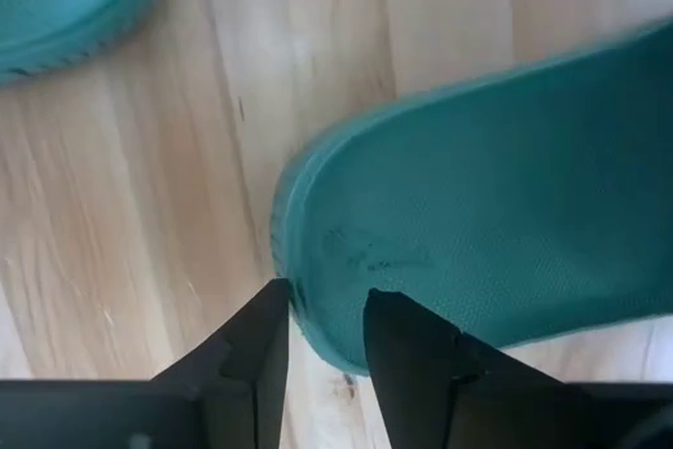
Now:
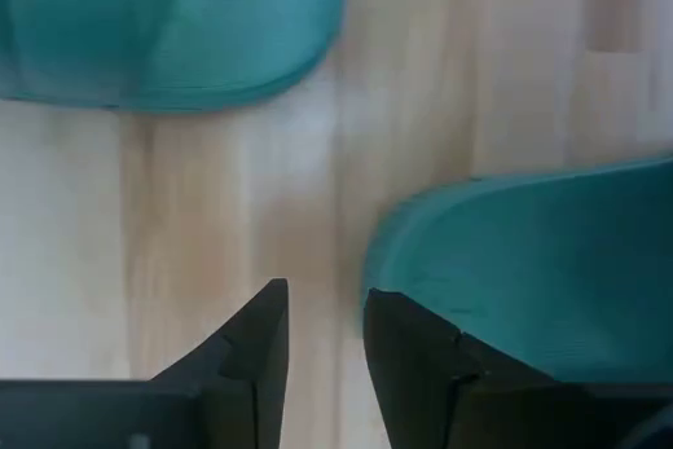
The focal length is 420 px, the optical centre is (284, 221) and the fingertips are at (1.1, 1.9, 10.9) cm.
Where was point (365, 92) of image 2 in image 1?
[244, 11]
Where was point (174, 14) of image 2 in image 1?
out of view
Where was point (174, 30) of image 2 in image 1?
out of view
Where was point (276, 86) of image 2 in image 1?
[104, 19]
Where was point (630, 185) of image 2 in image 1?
[592, 77]
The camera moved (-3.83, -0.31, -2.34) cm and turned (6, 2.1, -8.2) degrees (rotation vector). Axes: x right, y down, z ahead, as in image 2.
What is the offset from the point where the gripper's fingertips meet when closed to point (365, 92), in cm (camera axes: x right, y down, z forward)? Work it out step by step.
In image 1: (244, 11)
Lens distortion: small
Without the rotation = (244, 11) rotated by (-6, -2.1, 8.2) degrees = (257, 58)
Disparity in x = 257 - 365 = -108 px
Pixels from centre = 257 - 284 = -27 px
Depth = (focal length * move right - pixels from centre * move ahead) / disparity = (420 * (-3.83) - (-27) * (-2.34)) / (-108) = (-1608.6 - 63.18) / (-108) = -1671.78 / (-108) = 15.5 cm
Right of the camera = (x - centre x) * depth / focal length = (365 - 284) * 15.5 / 420 = 3.0 cm
Down from the camera = (y - centre y) * depth / focal length = (92 - 221) * 15.5 / 420 = -4.8 cm
From the fingertips = (right, down, depth) - fingertips = (3.0, -4.8, 15.5) - (1.1, 1.9, 10.9) = (1.9, -6.7, 4.6) cm
Between the fingers? no
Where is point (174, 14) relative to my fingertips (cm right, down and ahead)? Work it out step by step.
In image 1: out of view, so can't triangulate
Depth ~ 10.3 cm
Right of the camera = (x - centre x) * depth / focal length = (174 - 284) * 10.3 / 420 = -2.7 cm
Down from the camera = (y - centre y) * depth / focal length = (14 - 221) * 10.3 / 420 = -5.1 cm
From the fingertips = (right, down, depth) - fingertips = (-2.7, -5.1, 10.3) - (1.1, 1.9, 10.9) = (-3.8, -7.0, -0.6) cm
Between the fingers? no
